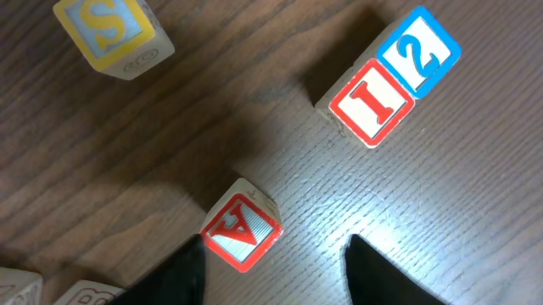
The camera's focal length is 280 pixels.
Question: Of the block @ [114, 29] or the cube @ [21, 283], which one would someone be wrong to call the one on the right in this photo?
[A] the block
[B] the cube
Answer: B

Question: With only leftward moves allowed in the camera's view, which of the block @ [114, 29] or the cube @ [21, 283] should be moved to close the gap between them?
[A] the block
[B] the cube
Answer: A

